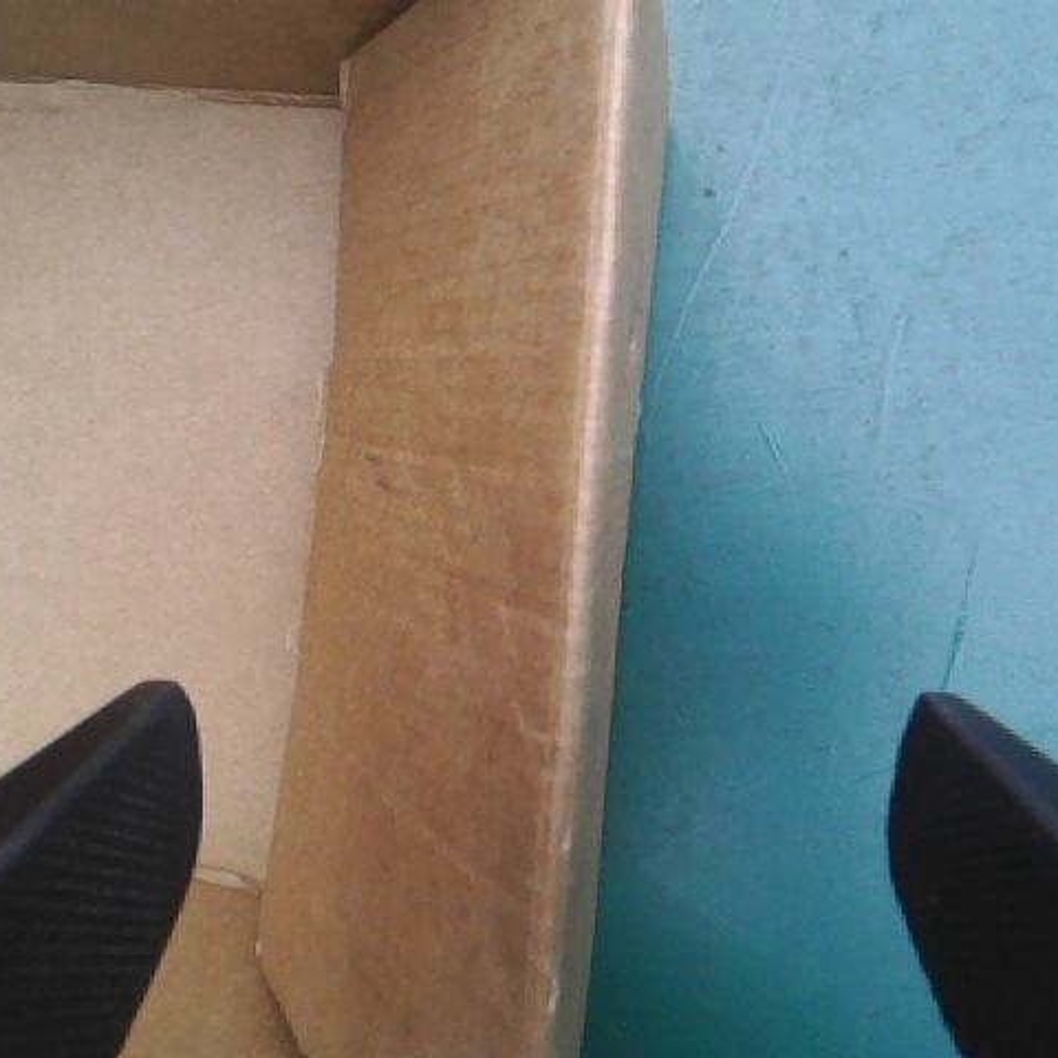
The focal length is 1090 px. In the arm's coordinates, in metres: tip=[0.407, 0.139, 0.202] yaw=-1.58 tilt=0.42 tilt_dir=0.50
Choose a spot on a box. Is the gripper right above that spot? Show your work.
Box: pixel (241, 340)
Spot straight below the gripper: (654, 629)
Error right in the picture ≈ -0.097 m
Error up in the picture ≈ 0.063 m
Picture right, in the arm's axes = (cos(yaw), sin(yaw)) = (cos(-1.58), sin(-1.58)) = (-0.009, -1.000)
Picture up, in the arm's axes = (-sin(yaw), cos(yaw)) = (1.000, -0.009)
Move = error right × picture right + error up × picture up = -0.097 × (-0.009, -1.000) + 0.063 × (1.000, -0.009) = (0.064, 0.096) m
New position = tip + move = (0.407, 0.139) + (0.064, 0.096) = (0.471, 0.235) m
Distance to move = √(0.064² + 0.096²) = 0.115 m
Lined up (within 0.02 m)? 0.115 ≥ 0.02, so no
